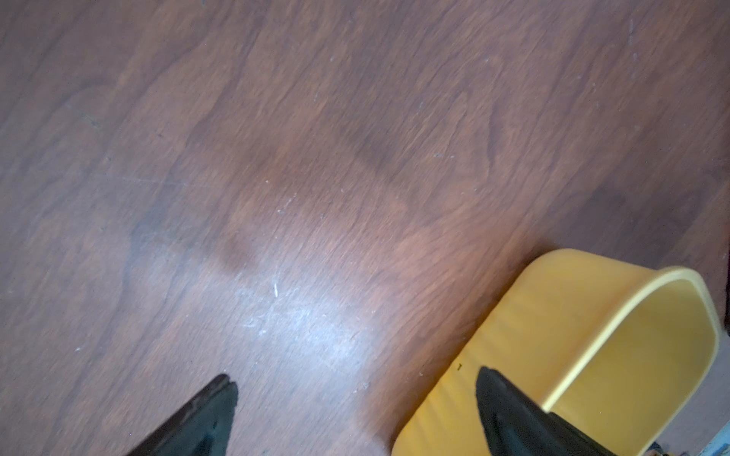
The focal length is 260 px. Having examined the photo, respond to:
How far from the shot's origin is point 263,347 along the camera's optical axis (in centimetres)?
14.5

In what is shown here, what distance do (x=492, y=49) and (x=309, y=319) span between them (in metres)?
0.17

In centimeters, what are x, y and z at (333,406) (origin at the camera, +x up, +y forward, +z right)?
(-11.2, 17.3, -1.9)

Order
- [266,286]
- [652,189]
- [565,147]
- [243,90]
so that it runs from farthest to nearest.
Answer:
[652,189] > [565,147] > [266,286] > [243,90]

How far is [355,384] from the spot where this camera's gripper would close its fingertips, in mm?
91

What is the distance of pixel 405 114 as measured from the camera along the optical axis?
13.1cm

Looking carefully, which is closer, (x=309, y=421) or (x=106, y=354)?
(x=106, y=354)

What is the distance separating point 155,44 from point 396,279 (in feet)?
0.49

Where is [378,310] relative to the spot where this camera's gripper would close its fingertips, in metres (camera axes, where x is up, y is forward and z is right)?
(0.003, 0.066, 0.011)

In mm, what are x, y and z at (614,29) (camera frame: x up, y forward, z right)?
(113, 153, 152)

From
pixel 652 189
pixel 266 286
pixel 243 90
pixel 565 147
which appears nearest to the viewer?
pixel 243 90

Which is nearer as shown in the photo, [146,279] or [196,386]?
[146,279]

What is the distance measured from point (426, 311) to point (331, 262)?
7.6 cm

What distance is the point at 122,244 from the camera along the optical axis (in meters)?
0.11

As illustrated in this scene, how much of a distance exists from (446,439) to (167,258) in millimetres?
190

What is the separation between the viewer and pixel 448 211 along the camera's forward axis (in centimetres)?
15.6

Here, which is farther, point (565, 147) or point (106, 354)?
point (565, 147)

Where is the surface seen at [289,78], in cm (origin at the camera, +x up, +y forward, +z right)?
(6.2, 11.1, -3.1)

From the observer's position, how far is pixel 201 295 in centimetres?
12.6

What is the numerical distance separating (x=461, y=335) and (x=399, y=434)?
0.09 metres

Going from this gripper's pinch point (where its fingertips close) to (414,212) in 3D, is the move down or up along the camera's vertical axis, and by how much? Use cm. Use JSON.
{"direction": "up", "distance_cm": 6.0}

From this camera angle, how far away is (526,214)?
17.5cm

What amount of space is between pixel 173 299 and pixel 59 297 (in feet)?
0.14

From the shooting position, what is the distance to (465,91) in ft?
0.45

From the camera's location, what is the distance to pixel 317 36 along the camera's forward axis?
4.32 inches

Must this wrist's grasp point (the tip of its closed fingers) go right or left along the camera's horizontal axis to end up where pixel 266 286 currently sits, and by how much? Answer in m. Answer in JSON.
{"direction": "left", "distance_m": 0.050}

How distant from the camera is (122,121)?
0.10 meters
